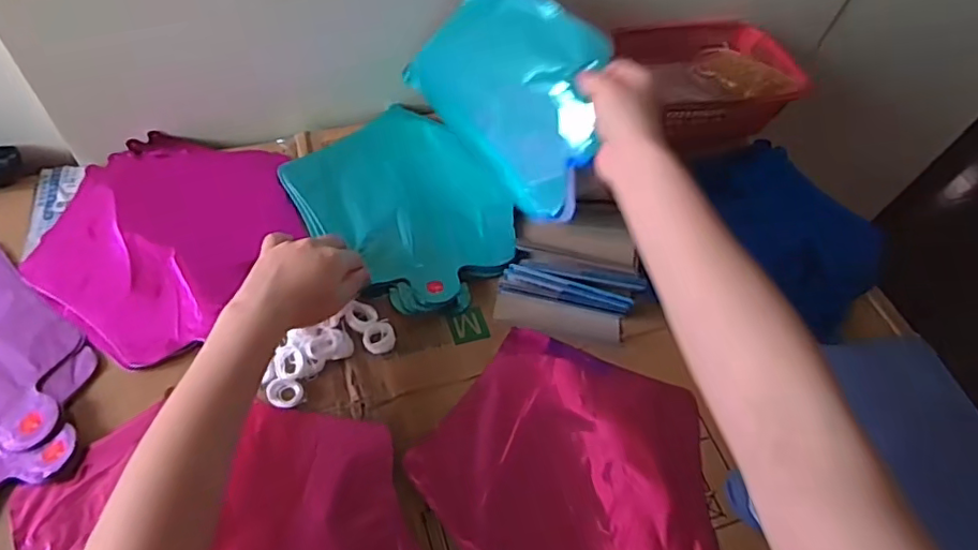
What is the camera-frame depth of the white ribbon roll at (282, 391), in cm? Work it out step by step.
Edges: (265, 393), (304, 393)
Actual span across the line of sight ≈ 3.2 cm
Apparent span = 304 - 265 = 39 px
Focal length ≈ 600 px
Distance from the camera = focal length * actual span / apparent span = 600 * 3.2 / 39 = 49.2 cm
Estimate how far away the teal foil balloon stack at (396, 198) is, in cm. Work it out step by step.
Edges: (290, 161), (463, 307)
Actual span across the line of sight ≈ 22.8 cm
Apparent span = sqrt((463 - 290)^2 + (307 - 161)^2) = 226 px
Distance from the camera = focal length * actual span / apparent span = 600 * 22.8 / 226 = 60.5 cm
